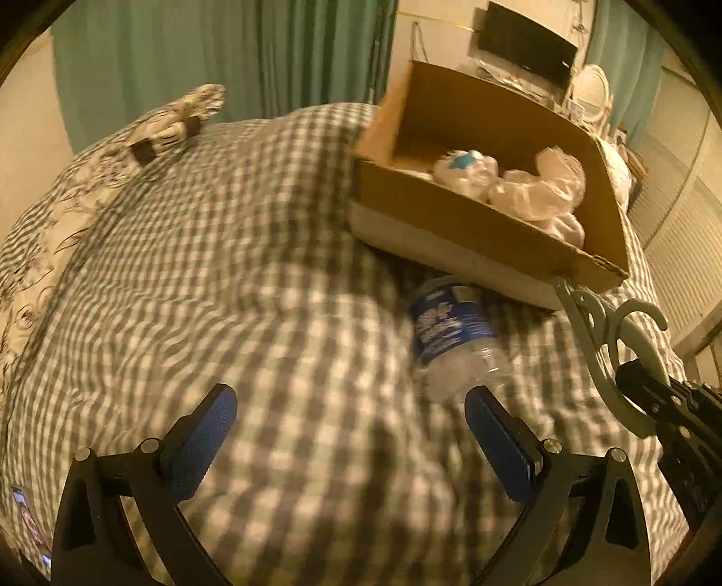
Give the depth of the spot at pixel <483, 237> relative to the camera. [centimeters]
15.5
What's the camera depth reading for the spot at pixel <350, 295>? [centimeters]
19.7
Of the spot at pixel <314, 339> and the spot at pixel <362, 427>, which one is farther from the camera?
spot at pixel <314, 339>
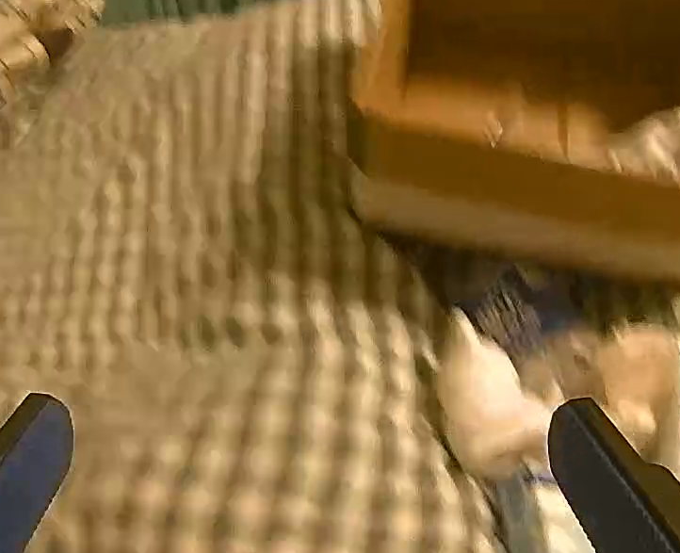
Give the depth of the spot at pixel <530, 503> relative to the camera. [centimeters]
20.8
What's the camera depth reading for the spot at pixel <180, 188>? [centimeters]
36.3
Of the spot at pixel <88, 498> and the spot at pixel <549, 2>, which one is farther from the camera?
spot at pixel <549, 2>
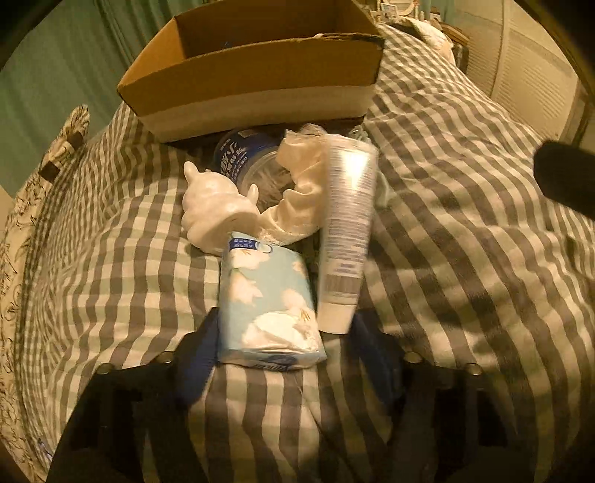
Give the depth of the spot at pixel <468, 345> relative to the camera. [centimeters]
7.1
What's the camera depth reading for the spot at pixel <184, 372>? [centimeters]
6.6
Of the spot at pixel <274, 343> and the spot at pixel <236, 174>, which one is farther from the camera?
spot at pixel <236, 174>
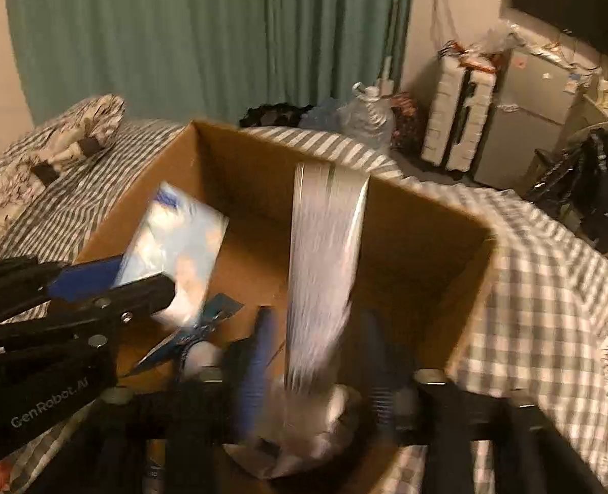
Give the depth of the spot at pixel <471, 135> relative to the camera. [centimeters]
130.8
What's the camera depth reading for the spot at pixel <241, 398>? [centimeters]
7.2
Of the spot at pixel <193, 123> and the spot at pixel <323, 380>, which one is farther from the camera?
spot at pixel <193, 123>
